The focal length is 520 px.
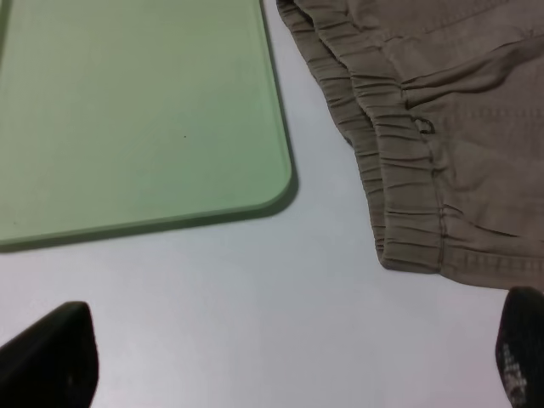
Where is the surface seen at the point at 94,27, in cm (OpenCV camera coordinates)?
(-17.0, -16.7, 50.2)

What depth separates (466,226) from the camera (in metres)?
0.375

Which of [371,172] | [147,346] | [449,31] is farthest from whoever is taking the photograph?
[449,31]

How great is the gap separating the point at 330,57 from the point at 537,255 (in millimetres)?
227

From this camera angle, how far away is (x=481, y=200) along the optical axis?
384 millimetres

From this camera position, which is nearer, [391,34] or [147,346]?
[147,346]

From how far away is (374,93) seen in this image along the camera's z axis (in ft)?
1.364

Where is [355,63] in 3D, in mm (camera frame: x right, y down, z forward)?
(70, -115, 432)

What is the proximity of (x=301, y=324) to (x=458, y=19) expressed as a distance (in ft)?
1.004

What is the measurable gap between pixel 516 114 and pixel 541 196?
67 mm

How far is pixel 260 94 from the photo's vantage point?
452 mm

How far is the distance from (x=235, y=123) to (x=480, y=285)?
227 mm

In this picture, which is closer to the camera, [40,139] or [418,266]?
[418,266]

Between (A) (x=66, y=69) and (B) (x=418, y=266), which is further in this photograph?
(A) (x=66, y=69)

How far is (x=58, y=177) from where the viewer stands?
1.358 ft

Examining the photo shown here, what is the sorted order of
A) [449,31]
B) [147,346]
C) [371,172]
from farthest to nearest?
[449,31] → [371,172] → [147,346]

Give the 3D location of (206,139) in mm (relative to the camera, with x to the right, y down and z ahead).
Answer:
(-54, -51, 428)

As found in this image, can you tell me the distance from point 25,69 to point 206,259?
0.859 feet

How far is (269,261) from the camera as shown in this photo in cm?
37.4

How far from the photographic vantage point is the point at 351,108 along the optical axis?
0.425 m

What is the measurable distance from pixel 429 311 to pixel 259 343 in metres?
0.117

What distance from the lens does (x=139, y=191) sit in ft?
1.322

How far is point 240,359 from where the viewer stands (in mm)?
338
